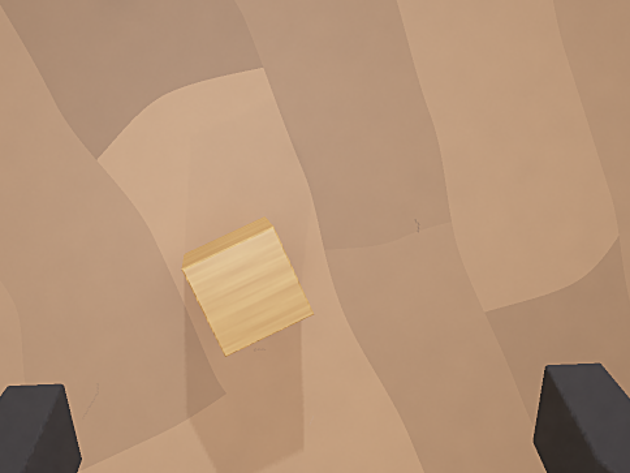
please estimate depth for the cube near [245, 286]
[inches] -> 6.2 in
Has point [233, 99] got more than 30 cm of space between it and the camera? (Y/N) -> N
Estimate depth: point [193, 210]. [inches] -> 6.9 in
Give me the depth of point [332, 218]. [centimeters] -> 18.3 cm
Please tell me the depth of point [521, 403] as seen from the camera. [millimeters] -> 199 mm
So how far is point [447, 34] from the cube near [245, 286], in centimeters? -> 8.6 cm
